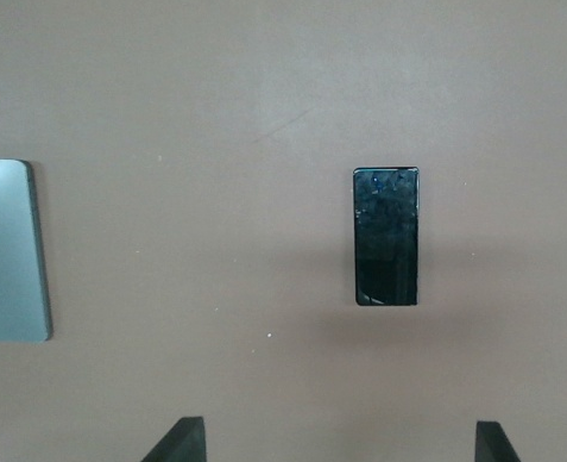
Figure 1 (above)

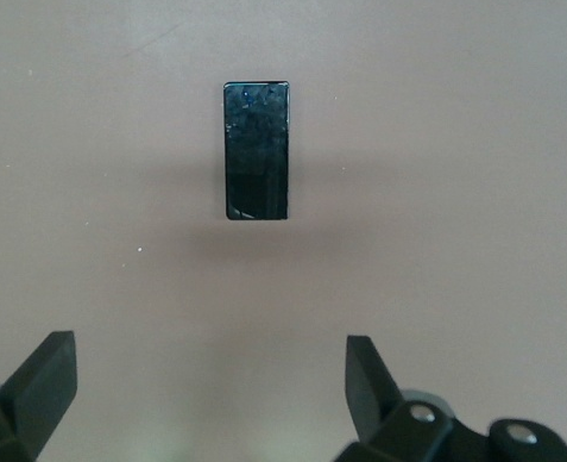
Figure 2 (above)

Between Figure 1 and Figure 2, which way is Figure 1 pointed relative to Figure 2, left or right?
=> left
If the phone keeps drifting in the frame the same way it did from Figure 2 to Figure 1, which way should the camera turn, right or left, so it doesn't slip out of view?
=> right
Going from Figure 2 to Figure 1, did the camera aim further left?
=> yes
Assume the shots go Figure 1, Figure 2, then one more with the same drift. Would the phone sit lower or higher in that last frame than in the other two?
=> higher
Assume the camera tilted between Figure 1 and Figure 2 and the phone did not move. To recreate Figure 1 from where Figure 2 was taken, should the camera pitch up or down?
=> up
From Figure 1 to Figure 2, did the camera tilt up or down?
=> down
